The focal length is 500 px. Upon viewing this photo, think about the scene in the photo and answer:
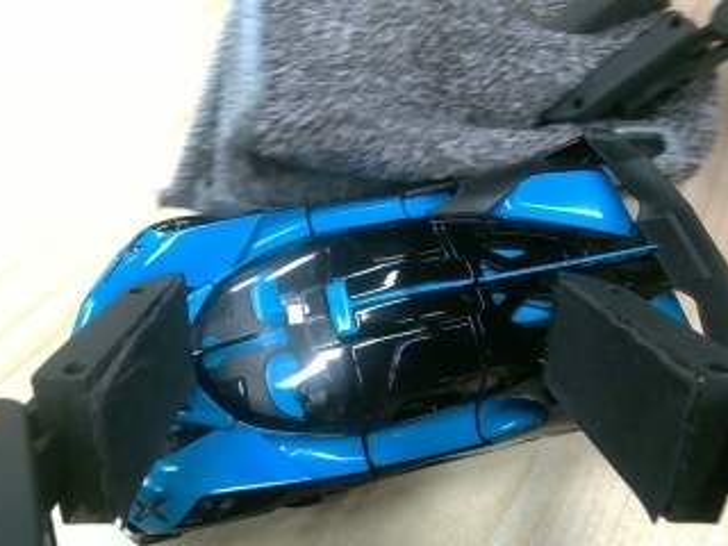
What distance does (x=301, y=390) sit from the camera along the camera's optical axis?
9.9 centimetres

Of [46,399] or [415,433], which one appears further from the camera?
[415,433]

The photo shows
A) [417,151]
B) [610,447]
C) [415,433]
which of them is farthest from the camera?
[417,151]

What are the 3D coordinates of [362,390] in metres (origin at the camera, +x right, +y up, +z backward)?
(0.000, -0.023, -0.098)

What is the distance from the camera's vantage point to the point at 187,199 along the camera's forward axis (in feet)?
0.440

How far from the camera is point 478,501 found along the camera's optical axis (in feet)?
0.394

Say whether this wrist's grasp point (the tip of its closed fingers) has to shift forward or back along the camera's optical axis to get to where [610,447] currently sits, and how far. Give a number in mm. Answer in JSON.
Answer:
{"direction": "back", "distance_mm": 37}

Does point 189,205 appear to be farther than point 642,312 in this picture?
Yes

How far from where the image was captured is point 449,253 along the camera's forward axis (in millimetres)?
108

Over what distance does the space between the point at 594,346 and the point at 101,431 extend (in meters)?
0.072

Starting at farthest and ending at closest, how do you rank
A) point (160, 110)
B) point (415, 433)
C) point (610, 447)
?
point (160, 110) → point (415, 433) → point (610, 447)

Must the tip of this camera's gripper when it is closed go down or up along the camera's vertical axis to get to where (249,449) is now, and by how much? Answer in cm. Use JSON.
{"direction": "down", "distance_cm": 2.7}

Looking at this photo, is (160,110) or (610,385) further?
(160,110)

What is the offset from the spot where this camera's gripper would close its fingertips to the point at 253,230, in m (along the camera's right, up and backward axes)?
(-0.026, 0.017, 0.000)

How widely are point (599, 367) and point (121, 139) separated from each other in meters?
0.143

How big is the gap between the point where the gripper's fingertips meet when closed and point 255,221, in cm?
3.2

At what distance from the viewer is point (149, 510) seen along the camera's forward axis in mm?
88

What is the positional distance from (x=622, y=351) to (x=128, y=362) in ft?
0.228

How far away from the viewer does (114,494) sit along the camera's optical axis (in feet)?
0.198

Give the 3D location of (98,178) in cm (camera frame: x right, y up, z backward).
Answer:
(-8.0, 2.8, -14.1)

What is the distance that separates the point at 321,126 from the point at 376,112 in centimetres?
1.5

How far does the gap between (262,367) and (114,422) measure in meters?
0.042

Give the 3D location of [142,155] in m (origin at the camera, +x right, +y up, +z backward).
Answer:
(-0.069, 0.036, -0.147)

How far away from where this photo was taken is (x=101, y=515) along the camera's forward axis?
0.197 feet

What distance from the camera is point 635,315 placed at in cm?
7.6

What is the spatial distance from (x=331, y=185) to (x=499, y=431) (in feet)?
0.233

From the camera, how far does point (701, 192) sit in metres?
0.173
